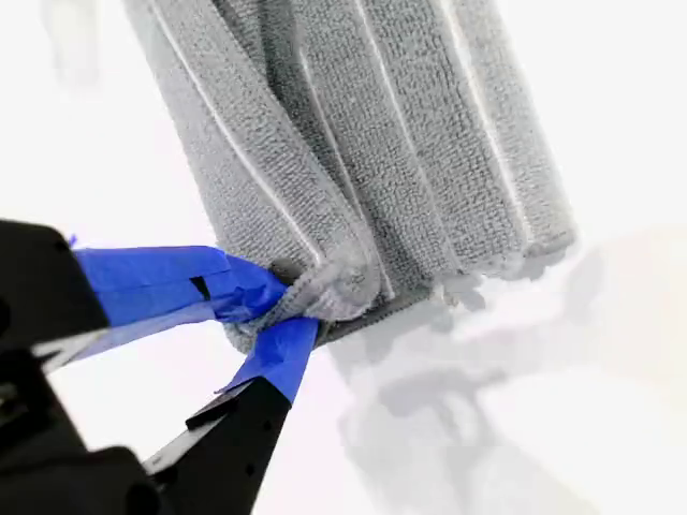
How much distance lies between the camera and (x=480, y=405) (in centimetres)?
17.5

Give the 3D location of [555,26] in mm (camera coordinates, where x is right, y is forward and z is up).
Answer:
(62, 145, 68)

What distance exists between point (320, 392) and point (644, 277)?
12.6 cm

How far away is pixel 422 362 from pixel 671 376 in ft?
0.260

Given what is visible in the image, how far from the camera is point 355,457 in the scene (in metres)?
0.200

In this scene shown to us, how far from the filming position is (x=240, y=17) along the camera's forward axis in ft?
0.499

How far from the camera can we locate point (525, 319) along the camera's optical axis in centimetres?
16.3

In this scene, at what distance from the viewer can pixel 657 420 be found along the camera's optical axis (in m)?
0.157

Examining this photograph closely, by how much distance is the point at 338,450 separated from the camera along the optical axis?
0.203 m

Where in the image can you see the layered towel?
(365, 161)

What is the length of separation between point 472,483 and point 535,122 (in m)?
0.131

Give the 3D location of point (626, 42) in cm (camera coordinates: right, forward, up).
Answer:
(7.9, 13.8, 6.1)

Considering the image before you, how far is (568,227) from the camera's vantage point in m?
0.151

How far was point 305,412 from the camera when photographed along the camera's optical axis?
0.209 meters

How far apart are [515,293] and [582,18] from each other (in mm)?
85
